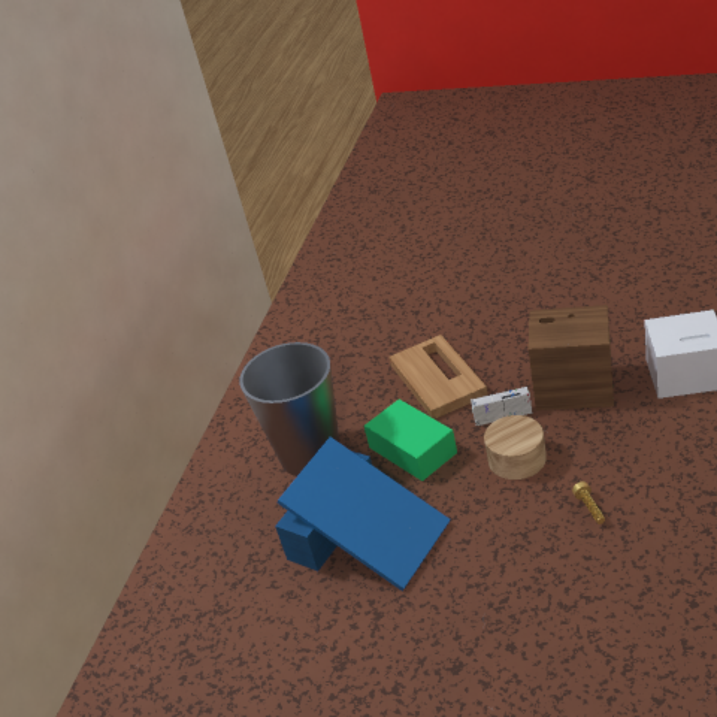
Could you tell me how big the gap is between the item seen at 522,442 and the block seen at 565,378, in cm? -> 4.0 cm.
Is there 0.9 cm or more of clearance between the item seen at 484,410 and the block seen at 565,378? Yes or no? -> No.
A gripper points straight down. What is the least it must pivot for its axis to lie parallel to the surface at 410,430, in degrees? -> 90°.
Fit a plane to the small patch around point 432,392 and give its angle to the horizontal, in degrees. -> 0°.
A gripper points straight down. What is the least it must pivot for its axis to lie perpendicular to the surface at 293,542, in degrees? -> 90°.
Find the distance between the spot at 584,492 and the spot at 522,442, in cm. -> 7.2 cm.
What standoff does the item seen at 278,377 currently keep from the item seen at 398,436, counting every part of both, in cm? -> 2.5 cm.
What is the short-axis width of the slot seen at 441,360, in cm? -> 1.5 cm.
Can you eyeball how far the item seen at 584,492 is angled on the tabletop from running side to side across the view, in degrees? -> 74°.
